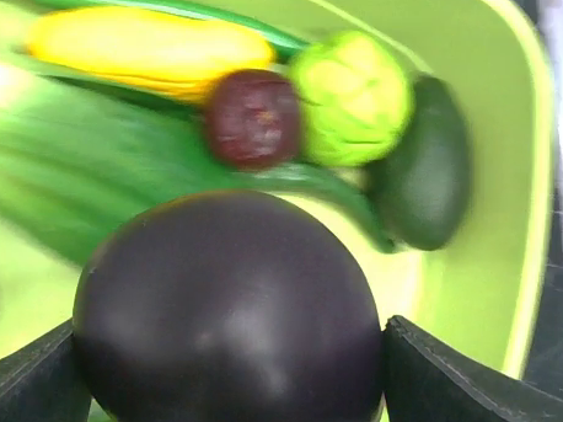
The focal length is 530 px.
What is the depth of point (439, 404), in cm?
10.4
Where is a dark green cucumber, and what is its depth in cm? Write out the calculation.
Pixel: (419, 179)
Edges: (392, 232), (460, 113)
Size in pixels = √((460 − 392)² + (232 − 113)²) = 137 px
Real size ≈ 7.8 cm
Depth = focal length × real size / size in pixels = 530 × 7.8 / 137 = 30.2 cm
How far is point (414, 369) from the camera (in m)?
0.12
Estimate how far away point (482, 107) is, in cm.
29.8
